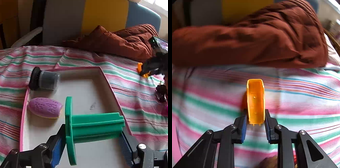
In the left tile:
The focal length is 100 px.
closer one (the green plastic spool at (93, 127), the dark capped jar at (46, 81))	the green plastic spool
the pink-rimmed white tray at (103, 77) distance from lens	26.4 cm
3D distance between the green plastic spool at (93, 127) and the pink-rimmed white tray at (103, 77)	18.7 cm
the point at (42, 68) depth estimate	32.4 cm
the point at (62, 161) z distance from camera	13.6 cm
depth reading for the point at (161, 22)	87.2 cm
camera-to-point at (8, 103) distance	21.9 cm
